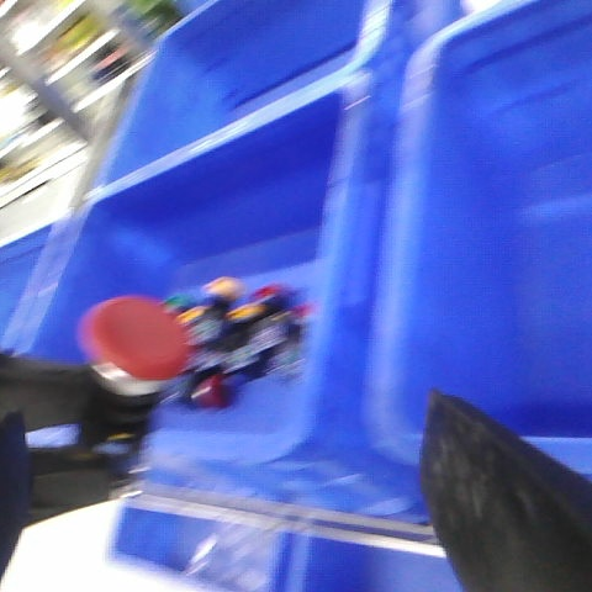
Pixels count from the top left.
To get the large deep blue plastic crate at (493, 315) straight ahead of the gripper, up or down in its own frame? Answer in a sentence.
For pointing at the large deep blue plastic crate at (493, 315), the required vertical shift in the gripper's own frame is down.

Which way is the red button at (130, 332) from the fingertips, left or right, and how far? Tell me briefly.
Roughly 3.1 centimetres left.

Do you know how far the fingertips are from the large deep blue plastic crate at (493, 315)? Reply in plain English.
About 36.0 centimetres from the large deep blue plastic crate at (493, 315).

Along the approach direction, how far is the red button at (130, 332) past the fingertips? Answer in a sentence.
I'd say 8.3 centimetres.

